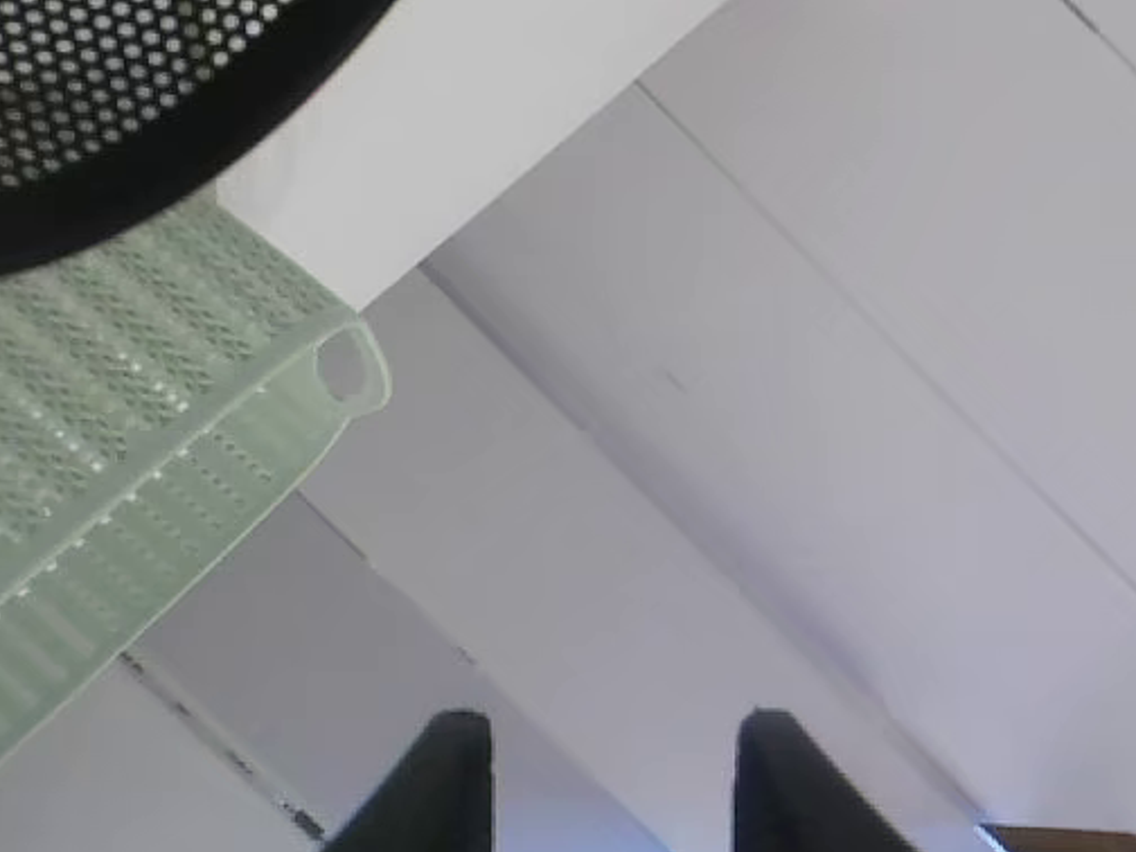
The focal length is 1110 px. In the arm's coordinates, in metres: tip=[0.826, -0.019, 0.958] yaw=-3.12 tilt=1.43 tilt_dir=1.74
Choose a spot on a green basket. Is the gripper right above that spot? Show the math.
Green basket: at (91, 420)
Spot straight below the gripper: (54, 280)
Offset right in the picture ≈ -0.054 m (as if seen from straight overhead; perspective puts the point's pixel right of the landing spot)
Offset up in the picture ≈ -0.117 m
Picture right, in the arm's axes = (cos(yaw), sin(yaw)) = (cos(-3.12), sin(-3.12)) = (-1.000, -0.022)
Picture up, in the arm's axes = (-sin(yaw), cos(yaw)) = (0.022, -1.000)
Move = offset right * picture right + offset up * picture up = -0.054 * (-1.000, -0.022) + (-0.117) * (0.022, -1.000) = (0.051, 0.118) m
New position = tip + move = (0.826, -0.019) + (0.051, 0.118) = (0.877, 0.099) m
Distance to move = sqrt(0.051^2 + 0.118^2) = 0.129 m
Lined up (within 0.02 m)? 0.129 >= 0.02, so no
